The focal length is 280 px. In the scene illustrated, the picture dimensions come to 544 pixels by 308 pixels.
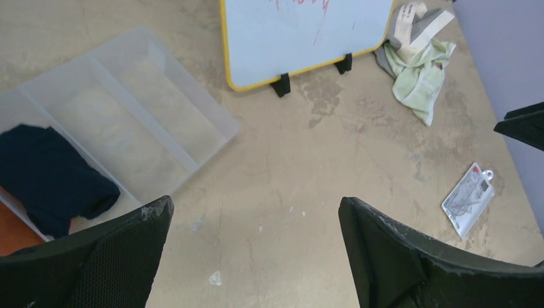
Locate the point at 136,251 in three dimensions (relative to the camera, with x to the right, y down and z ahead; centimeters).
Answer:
(-5.5, 3.8, 10.9)

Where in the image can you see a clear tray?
(160, 77)

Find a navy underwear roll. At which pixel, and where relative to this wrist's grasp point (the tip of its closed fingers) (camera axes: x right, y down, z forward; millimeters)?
(51, 177), offset (-198, -6, 101)

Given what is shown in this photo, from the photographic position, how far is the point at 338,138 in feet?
1.556

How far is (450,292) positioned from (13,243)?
347 mm

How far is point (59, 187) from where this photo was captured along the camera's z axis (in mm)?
249

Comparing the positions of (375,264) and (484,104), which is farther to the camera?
(484,104)

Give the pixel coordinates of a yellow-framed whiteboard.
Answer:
(302, 33)

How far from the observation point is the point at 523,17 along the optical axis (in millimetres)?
665

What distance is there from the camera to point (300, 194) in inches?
16.37

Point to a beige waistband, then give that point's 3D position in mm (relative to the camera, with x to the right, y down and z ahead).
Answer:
[403,25], at (287, -293, 614)

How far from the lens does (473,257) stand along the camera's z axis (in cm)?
8.1

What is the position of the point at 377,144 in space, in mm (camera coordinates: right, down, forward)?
(188, -23, 509)

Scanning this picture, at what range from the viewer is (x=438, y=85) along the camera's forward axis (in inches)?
23.32

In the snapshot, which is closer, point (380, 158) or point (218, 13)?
point (218, 13)

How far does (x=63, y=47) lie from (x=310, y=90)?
0.352 metres

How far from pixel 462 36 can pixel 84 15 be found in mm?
869

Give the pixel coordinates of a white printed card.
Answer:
[467, 198]

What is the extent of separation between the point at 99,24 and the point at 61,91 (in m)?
0.109

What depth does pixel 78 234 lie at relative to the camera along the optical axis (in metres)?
0.091

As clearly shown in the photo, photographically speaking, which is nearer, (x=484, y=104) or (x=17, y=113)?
(x=17, y=113)

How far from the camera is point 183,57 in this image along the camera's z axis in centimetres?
39.6
